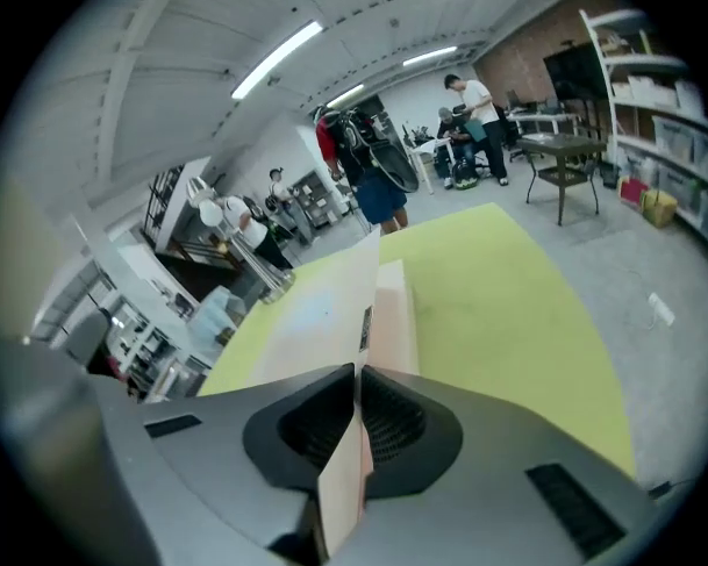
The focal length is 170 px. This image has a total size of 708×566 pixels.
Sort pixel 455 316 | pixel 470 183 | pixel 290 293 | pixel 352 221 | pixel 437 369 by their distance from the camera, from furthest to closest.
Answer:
pixel 352 221
pixel 470 183
pixel 290 293
pixel 455 316
pixel 437 369

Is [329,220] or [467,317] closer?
[467,317]

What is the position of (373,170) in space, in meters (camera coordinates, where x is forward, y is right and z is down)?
(1.196, 0.147, -0.865)

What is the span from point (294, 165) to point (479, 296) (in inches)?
172.37

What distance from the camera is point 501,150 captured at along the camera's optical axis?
60.26 inches

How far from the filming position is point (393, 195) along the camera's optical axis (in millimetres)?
1442

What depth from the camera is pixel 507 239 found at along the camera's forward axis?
0.249m

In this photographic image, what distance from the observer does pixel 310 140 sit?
3225 mm

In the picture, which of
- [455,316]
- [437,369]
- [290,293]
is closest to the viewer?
[437,369]

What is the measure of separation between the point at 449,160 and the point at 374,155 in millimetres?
2069

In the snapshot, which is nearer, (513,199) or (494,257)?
(494,257)

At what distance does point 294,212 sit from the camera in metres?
3.264

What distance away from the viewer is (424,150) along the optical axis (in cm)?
207.2

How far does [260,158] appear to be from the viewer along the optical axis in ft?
10.868

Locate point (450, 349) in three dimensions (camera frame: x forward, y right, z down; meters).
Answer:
(0.187, 0.116, 0.080)

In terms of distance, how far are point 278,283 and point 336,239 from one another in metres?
2.751

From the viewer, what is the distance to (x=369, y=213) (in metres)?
1.496

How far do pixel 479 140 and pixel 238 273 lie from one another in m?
5.869

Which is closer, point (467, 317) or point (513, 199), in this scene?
point (467, 317)

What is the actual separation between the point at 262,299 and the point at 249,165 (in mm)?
4664

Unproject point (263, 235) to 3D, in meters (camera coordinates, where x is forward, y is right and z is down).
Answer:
(1.933, -1.088, -0.569)

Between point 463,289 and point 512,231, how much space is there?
0.569 ft

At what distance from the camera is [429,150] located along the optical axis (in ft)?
6.662
